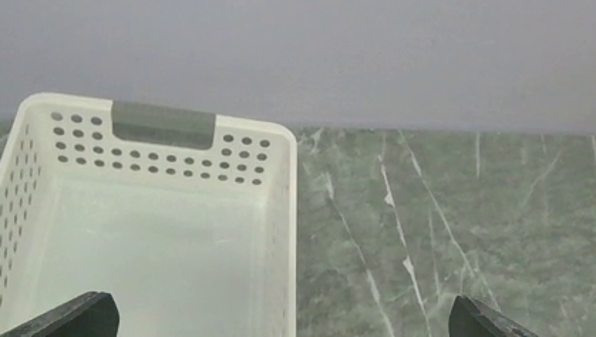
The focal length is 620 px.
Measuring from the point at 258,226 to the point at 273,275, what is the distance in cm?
7.4

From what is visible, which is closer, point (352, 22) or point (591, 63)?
point (352, 22)

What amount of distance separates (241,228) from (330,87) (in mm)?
167

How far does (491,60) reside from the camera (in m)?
0.607

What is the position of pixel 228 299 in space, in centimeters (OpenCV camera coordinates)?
(-5.6, 10.6, 48.7)

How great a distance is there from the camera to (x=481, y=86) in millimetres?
632

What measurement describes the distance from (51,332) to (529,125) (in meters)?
0.659

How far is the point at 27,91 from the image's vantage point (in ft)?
1.809

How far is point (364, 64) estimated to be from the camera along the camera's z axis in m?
0.586

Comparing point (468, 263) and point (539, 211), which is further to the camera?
point (539, 211)

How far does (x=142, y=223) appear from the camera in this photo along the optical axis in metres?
0.516

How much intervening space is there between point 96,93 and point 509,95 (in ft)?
1.355

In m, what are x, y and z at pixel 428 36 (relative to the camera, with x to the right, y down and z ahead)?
(0.119, -0.118, 0.572)

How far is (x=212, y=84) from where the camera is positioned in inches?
22.73

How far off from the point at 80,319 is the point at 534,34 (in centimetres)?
55.9

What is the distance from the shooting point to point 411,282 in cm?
53.2

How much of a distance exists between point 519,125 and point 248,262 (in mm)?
360

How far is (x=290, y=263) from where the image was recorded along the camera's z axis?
1.383 ft

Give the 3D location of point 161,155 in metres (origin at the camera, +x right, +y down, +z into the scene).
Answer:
(-0.113, -0.009, 0.515)

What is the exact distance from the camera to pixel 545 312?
21.23 inches

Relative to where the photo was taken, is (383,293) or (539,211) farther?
(539,211)

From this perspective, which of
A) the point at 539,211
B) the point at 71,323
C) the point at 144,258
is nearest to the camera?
the point at 71,323

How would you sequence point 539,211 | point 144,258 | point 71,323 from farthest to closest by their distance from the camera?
point 539,211
point 144,258
point 71,323
